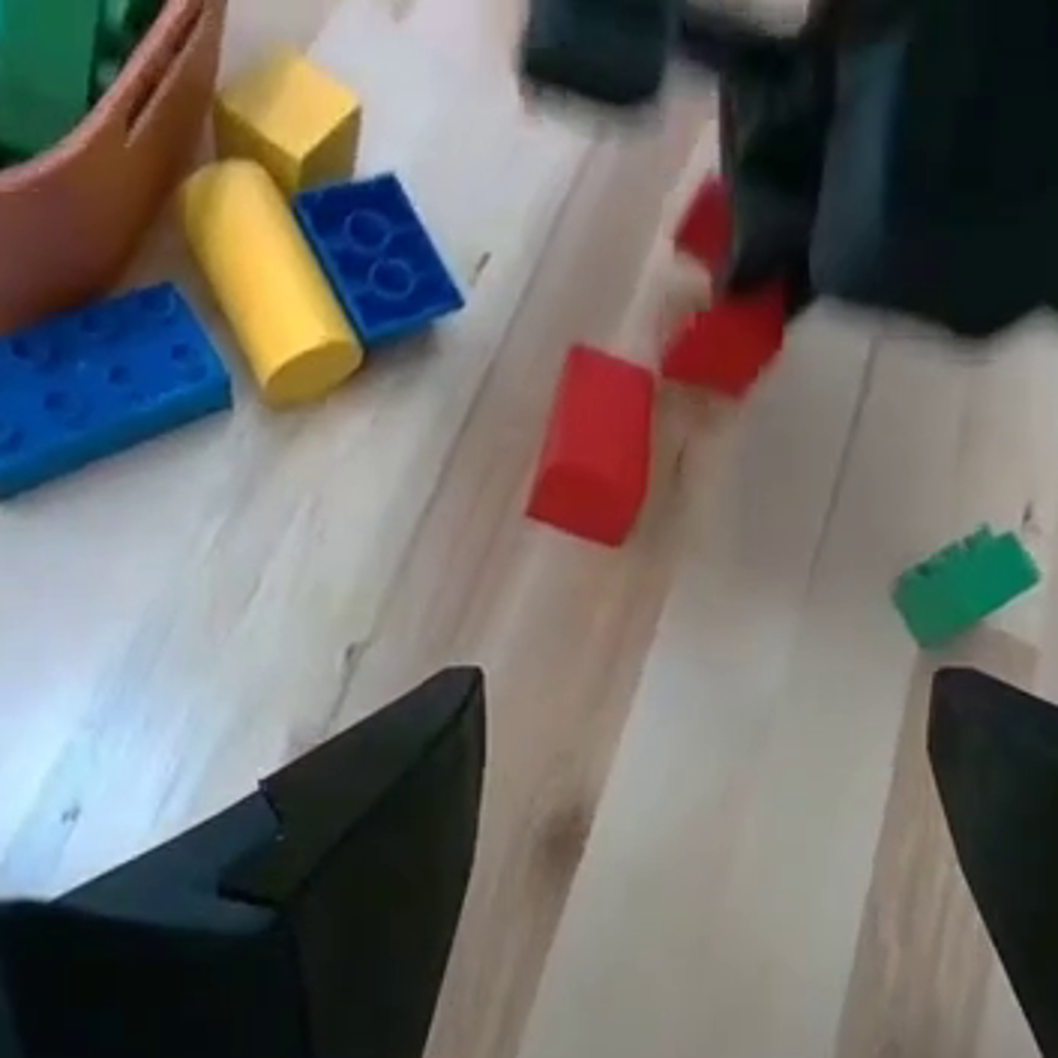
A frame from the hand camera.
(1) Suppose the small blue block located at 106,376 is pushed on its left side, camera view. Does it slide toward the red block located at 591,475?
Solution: Yes
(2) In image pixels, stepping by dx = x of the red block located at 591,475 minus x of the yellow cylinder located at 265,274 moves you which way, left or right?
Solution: Right
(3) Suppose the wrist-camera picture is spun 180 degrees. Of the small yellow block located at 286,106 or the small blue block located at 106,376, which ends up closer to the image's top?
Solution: The small blue block
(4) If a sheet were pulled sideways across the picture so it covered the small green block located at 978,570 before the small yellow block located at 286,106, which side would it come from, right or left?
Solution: Right
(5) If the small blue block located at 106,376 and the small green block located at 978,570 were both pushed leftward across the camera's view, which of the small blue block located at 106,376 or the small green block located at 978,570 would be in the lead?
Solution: The small blue block
